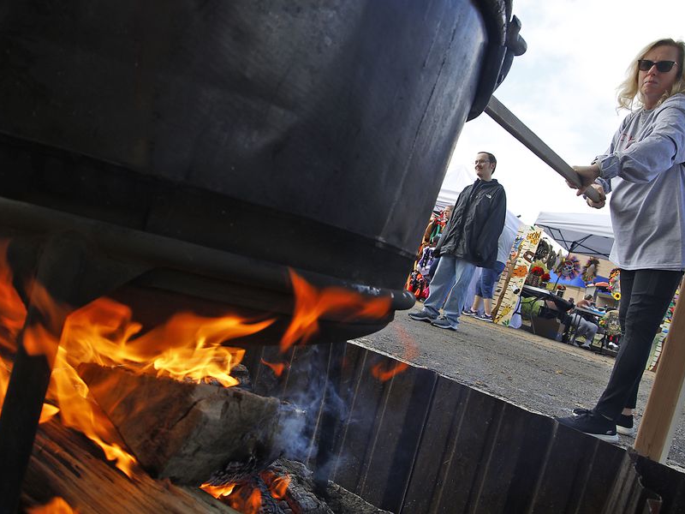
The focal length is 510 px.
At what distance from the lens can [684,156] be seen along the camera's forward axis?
2.21m

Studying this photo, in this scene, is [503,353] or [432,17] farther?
[503,353]

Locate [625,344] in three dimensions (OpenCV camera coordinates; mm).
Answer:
(1225, 380, 2226)

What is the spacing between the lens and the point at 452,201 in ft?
37.4

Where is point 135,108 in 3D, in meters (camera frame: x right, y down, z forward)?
(-0.32, -0.23, 0.78)

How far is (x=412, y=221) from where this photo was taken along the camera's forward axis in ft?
3.75

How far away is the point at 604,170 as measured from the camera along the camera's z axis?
2201mm

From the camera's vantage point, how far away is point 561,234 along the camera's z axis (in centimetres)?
1449

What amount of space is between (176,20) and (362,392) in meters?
1.68

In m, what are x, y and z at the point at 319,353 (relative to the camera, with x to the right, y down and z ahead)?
(-0.10, 0.42, 2.25)

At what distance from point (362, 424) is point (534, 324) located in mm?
10591

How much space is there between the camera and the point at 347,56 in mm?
884

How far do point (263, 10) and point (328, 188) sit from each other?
0.31 metres

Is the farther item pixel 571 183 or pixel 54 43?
pixel 571 183

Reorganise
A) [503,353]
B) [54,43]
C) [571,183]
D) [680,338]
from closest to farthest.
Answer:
1. [54,43]
2. [680,338]
3. [571,183]
4. [503,353]

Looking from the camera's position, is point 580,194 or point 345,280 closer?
point 345,280

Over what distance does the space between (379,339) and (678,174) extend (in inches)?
83.0

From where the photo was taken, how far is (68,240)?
772 mm

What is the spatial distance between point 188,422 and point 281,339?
0.36 m

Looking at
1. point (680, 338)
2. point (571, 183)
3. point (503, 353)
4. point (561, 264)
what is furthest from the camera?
point (561, 264)

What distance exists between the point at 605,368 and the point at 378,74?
266 inches

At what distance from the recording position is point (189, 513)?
3.95ft

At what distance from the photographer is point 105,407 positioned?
4.70 ft
